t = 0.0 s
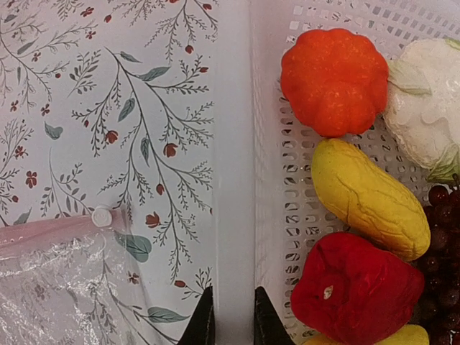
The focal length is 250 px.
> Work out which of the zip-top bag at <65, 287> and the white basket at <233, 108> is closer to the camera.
The white basket.
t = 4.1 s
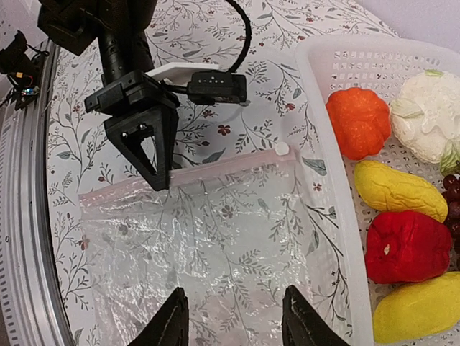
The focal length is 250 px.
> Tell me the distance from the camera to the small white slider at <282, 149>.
28.5 cm.
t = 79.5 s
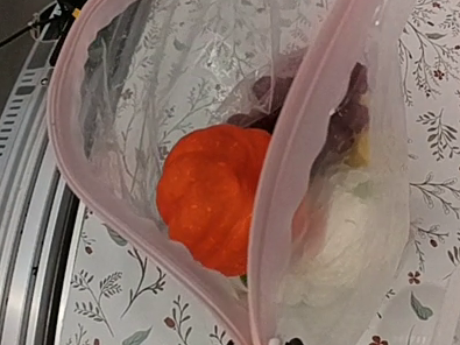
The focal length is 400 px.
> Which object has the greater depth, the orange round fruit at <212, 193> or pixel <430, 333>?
Pixel <430, 333>.
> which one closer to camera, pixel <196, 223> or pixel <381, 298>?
Pixel <196, 223>.
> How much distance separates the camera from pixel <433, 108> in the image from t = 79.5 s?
39.1 cm.
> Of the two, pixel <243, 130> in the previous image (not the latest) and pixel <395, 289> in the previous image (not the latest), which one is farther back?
Pixel <243, 130> in the previous image (not the latest).
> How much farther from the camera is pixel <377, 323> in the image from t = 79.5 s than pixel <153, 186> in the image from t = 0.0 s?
12.0 cm.
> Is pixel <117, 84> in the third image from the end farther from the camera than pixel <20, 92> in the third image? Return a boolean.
False
